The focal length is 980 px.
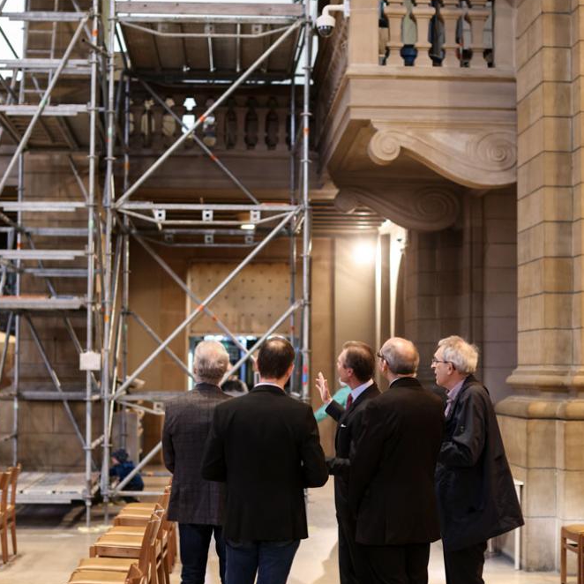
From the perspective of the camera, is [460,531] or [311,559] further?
[311,559]

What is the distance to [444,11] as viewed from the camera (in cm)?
913

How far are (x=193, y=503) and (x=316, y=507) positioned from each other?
6.12m

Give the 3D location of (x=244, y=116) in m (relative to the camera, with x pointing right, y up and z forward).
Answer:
(-0.58, 2.16, 12.07)

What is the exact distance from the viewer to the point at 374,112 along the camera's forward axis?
9002mm

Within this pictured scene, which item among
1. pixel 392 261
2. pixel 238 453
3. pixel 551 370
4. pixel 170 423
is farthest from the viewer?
pixel 392 261

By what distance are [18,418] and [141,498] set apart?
5.67 ft

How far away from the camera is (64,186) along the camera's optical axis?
37.0 ft

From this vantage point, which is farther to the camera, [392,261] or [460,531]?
[392,261]

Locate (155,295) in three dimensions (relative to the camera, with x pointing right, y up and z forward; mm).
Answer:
(-2245, -51, 16122)

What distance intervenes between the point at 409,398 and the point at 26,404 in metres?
7.22

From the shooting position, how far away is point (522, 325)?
27.3 ft

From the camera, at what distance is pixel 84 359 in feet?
31.6

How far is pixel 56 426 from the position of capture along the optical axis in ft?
36.2

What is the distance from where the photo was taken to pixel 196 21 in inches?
400

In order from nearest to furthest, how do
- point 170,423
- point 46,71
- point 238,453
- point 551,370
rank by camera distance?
1. point 238,453
2. point 170,423
3. point 551,370
4. point 46,71

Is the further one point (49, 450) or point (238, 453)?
point (49, 450)

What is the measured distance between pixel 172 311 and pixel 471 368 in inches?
441

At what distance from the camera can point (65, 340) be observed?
11106mm

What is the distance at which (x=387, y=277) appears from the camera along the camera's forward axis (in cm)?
1572

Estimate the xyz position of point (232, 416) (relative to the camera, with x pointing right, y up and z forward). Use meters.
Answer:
(-0.27, -0.57, 4.46)

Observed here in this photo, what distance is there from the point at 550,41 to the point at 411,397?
14.7 feet

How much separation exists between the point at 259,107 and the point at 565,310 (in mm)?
5519
